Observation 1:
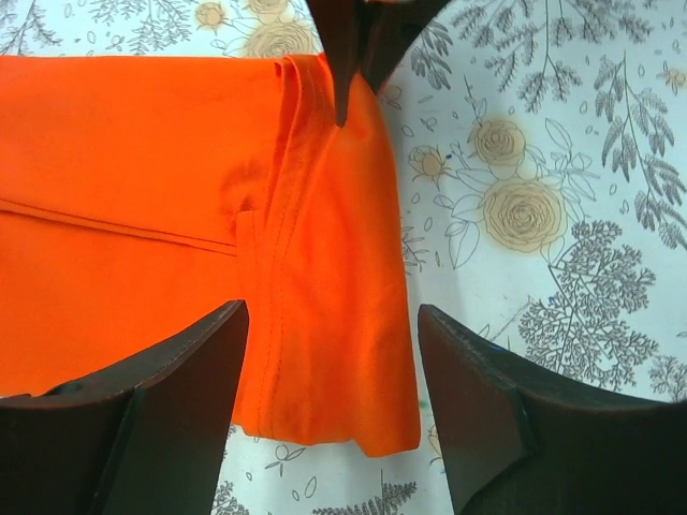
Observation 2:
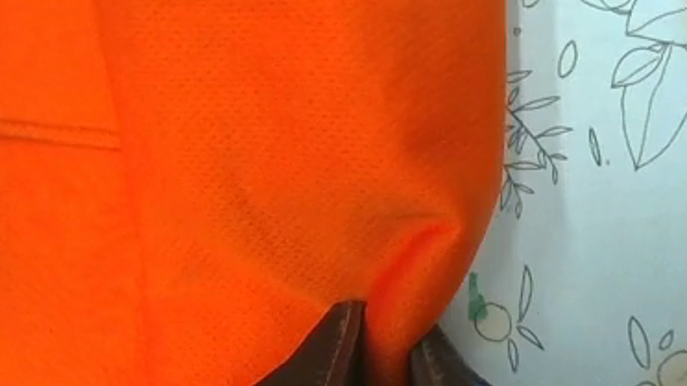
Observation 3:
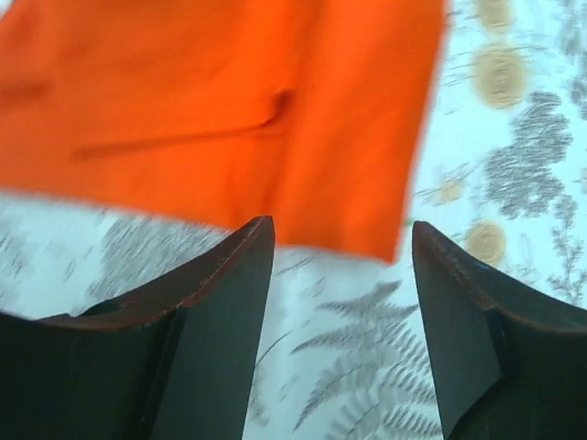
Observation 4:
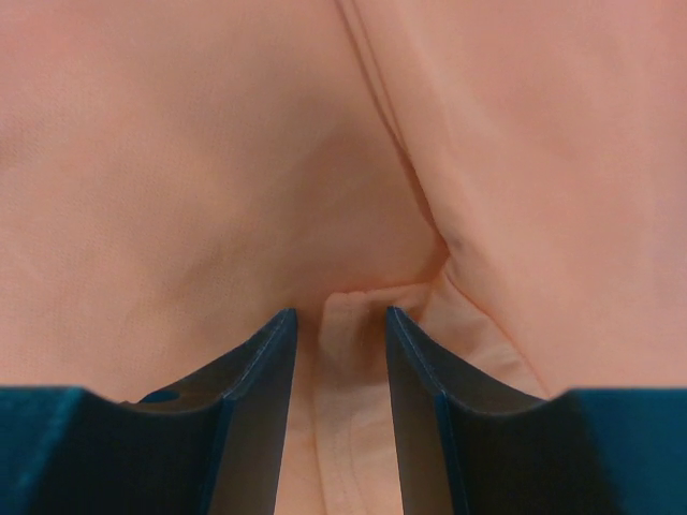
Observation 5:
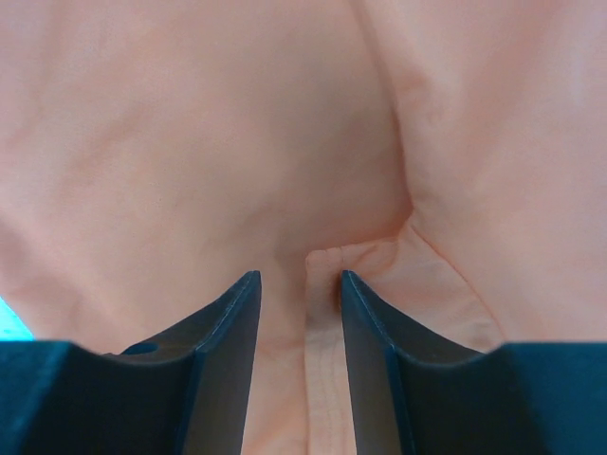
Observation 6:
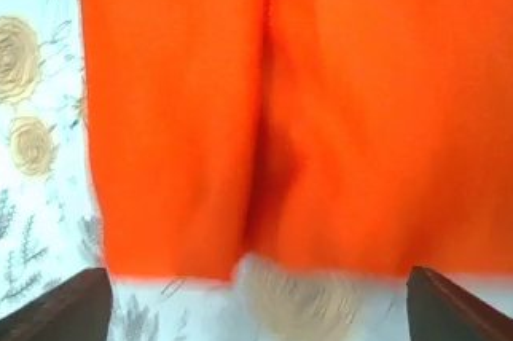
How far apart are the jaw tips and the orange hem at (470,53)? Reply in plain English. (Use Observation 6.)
Straight-line range from the fingertips to the orange hem at (470,53): 0.105 metres.

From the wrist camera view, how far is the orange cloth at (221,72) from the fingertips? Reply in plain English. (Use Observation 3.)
Distance from the fingertips to the orange cloth at (221,72): 0.115 metres.

